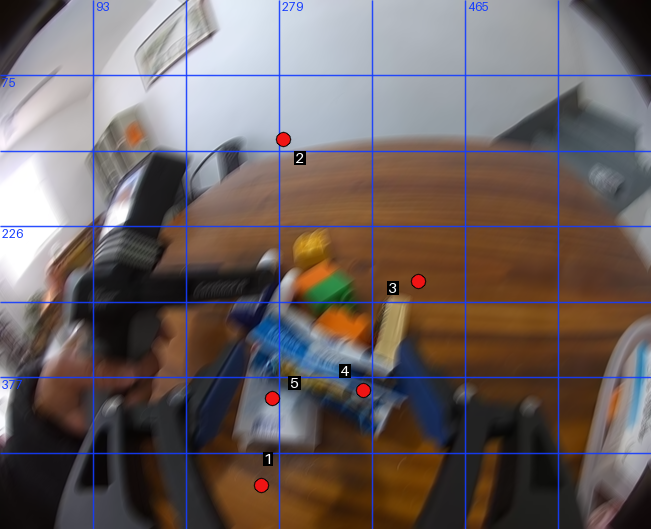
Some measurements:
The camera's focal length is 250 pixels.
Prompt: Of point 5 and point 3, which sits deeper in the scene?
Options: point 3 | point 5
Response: point 3

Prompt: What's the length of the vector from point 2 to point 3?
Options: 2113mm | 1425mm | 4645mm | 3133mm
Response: 2113mm

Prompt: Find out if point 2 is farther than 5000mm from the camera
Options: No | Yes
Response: No

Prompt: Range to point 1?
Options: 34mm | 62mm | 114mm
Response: 114mm

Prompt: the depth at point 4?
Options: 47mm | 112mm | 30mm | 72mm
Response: 112mm

